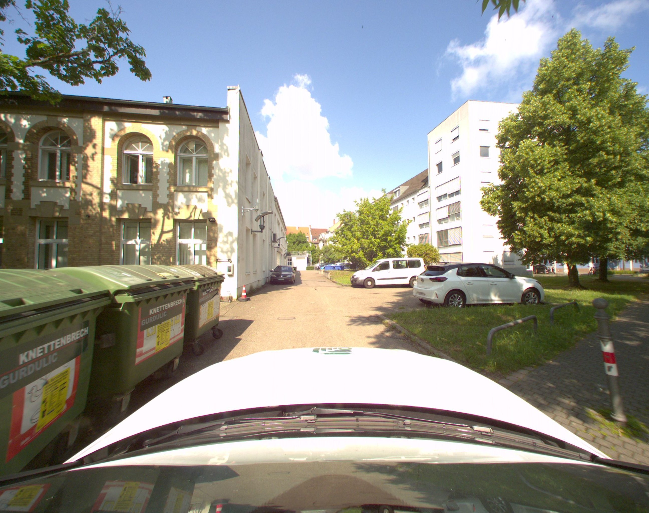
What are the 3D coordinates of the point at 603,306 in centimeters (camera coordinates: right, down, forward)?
(817, 152, 724)

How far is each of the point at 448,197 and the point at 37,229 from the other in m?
35.5

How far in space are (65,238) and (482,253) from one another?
34.1 m

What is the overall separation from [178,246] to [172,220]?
3.77 feet

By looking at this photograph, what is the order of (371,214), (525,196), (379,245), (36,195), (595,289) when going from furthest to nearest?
(371,214) > (379,245) > (525,196) > (595,289) > (36,195)

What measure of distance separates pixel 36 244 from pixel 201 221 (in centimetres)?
634

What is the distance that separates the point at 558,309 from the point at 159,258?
14.4m

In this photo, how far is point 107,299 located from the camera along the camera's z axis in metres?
1.84

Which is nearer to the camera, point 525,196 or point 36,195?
point 36,195

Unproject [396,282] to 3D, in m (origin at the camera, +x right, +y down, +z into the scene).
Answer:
(4.47, 1.77, 16.00)

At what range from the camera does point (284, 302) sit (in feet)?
29.8

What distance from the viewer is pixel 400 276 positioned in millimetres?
15939

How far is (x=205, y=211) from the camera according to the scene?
1057cm

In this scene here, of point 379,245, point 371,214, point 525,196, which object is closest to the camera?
point 525,196

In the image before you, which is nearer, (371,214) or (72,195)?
(72,195)

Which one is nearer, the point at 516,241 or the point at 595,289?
the point at 595,289

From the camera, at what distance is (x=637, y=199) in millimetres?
10861

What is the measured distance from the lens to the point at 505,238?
15.6 meters

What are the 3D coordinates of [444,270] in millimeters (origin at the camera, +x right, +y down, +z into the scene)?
(3719, 483, 7795)

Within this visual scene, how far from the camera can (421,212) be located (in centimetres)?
3706

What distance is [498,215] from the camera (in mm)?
15249

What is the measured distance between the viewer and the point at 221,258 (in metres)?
10.5

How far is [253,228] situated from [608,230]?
16.2 meters
